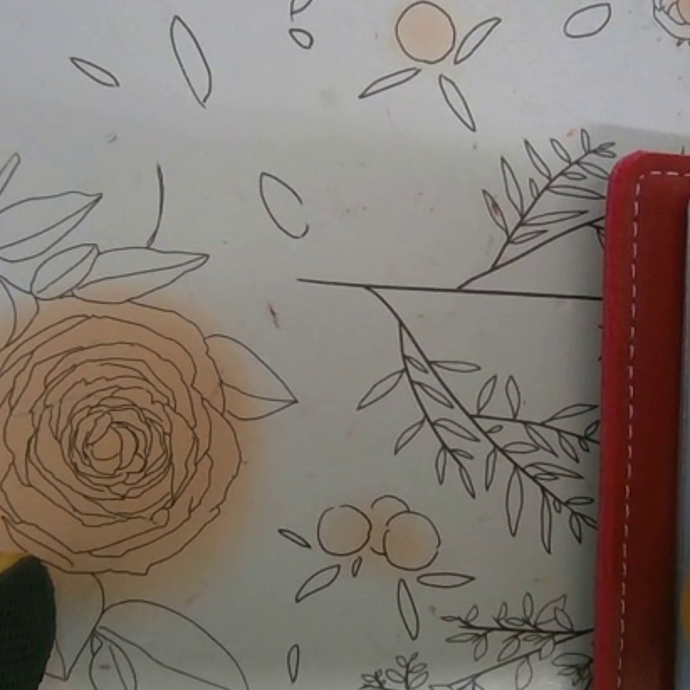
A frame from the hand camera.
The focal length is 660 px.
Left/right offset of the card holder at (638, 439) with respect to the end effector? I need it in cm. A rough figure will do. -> 4 right
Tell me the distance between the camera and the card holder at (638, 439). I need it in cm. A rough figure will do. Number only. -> 10
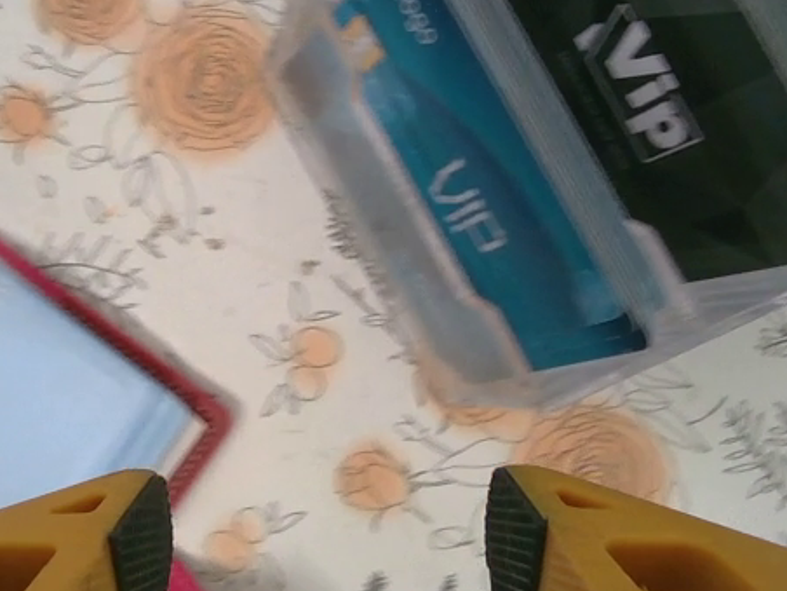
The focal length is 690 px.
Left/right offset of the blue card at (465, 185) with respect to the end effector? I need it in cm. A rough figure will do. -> 3 right
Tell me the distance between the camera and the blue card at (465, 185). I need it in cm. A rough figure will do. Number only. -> 14
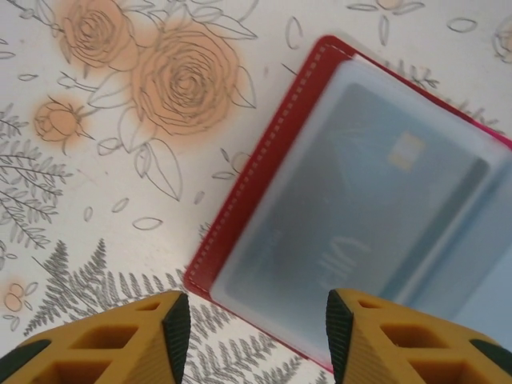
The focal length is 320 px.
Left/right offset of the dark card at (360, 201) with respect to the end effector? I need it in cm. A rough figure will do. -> 3 right
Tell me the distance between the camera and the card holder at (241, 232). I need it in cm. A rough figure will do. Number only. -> 12
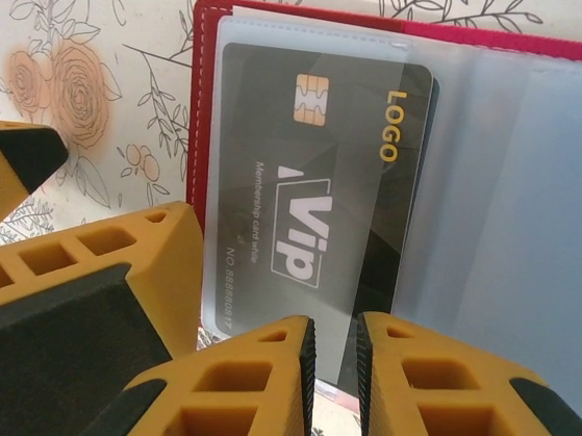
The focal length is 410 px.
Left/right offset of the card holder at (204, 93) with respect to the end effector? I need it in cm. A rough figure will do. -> 4 left
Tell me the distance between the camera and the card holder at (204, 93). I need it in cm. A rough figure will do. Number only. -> 11
